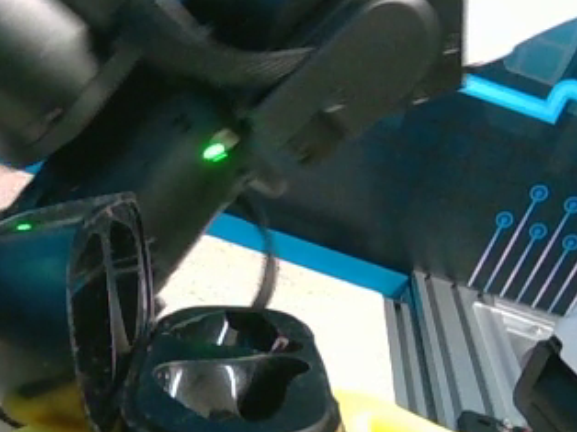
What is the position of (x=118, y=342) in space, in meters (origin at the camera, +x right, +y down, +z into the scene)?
(-0.018, 0.014, 0.077)

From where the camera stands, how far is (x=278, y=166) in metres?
0.208

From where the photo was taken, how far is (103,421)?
0.070m

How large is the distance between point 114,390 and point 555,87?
68.9 centimetres

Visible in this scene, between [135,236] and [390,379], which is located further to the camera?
[390,379]

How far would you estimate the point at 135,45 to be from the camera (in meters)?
0.189

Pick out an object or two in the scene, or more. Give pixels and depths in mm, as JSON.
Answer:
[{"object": "open black charging case", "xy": [226, 425], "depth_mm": 61}]

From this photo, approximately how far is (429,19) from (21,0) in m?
0.108

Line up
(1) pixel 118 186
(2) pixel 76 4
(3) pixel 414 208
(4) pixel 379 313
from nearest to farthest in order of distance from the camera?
(2) pixel 76 4
(1) pixel 118 186
(4) pixel 379 313
(3) pixel 414 208

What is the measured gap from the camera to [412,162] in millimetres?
734

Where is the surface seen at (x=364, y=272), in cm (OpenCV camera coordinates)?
(7.9, 6.0, 77.8)

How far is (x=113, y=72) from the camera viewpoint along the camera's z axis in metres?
0.190

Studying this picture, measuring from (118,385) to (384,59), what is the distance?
144 millimetres

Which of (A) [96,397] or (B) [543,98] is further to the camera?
(B) [543,98]

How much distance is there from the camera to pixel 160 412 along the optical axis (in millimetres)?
62

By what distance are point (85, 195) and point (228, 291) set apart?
0.435 meters

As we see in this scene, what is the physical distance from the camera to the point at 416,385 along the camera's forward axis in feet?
2.078

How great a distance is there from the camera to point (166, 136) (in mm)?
206
